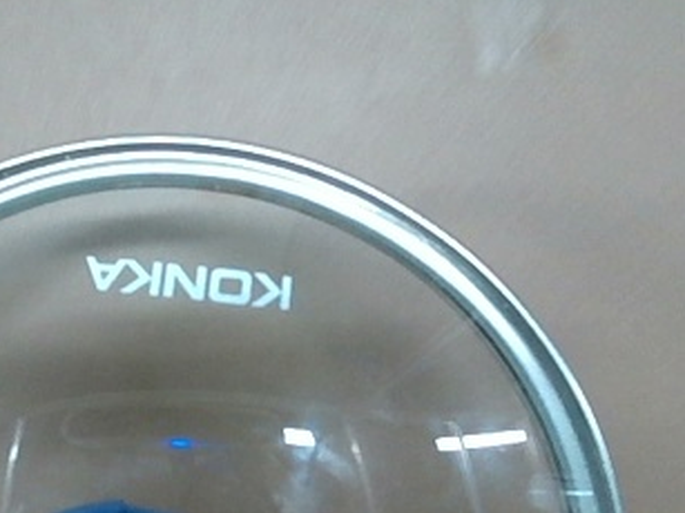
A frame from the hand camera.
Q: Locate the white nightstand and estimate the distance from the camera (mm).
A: I can't tell, because I don't see any white nightstand.
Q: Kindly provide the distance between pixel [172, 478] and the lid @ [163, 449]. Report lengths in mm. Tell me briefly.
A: Around 8 mm.
